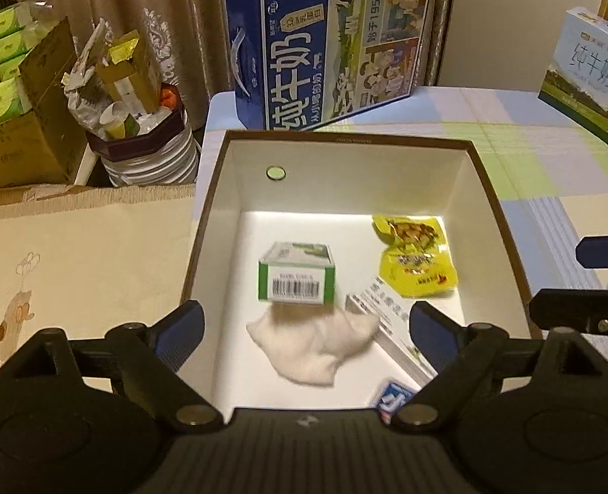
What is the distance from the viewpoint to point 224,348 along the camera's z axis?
330 mm

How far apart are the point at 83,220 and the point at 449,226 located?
0.782 metres

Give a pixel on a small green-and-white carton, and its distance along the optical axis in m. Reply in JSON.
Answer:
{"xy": [298, 273], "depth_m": 0.267}

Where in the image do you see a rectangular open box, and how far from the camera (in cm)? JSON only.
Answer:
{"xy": [347, 139], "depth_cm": 33.9}

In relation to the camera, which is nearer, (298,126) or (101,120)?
(298,126)

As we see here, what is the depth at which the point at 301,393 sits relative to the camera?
1.011 feet

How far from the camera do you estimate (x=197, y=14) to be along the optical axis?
1.171m

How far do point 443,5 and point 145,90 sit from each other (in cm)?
111.0

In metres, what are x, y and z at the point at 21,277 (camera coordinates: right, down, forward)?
(-0.641, 0.086, 0.683)

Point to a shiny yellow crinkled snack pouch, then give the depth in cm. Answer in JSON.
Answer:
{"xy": [413, 261], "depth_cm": 37.5}

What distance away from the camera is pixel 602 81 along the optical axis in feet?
1.531

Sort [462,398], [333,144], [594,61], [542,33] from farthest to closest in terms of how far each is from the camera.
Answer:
1. [542,33]
2. [594,61]
3. [333,144]
4. [462,398]

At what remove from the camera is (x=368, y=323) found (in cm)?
29.9

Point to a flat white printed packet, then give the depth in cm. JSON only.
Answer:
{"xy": [390, 329], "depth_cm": 31.6}

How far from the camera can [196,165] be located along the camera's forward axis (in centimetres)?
109.0

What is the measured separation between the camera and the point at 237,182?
38.6 centimetres

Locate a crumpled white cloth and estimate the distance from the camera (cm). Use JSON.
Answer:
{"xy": [312, 347], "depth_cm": 30.0}

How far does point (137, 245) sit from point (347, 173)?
21.48 inches

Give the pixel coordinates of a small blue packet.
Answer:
(393,400)

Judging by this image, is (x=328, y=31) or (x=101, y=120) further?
(x=101, y=120)

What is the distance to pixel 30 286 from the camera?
67.2 centimetres

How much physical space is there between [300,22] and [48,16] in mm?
998

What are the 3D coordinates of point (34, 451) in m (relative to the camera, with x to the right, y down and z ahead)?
(-0.045, 0.036, 0.044)
